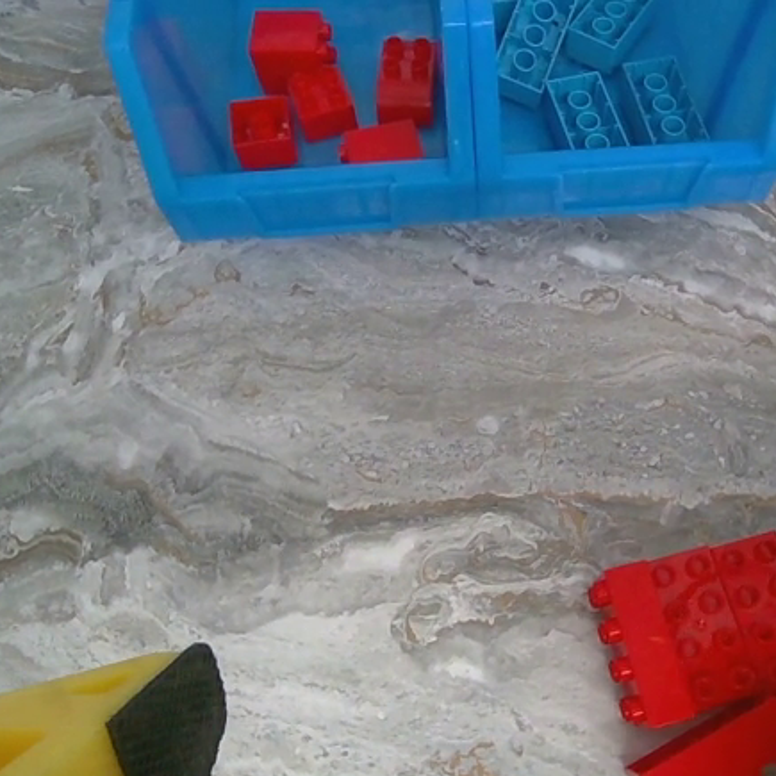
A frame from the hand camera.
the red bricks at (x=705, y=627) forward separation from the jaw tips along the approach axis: 161 millimeters
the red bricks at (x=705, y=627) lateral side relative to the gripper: Right
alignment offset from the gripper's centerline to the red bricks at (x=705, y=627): Right by 86 millimeters, then down by 130 millimeters
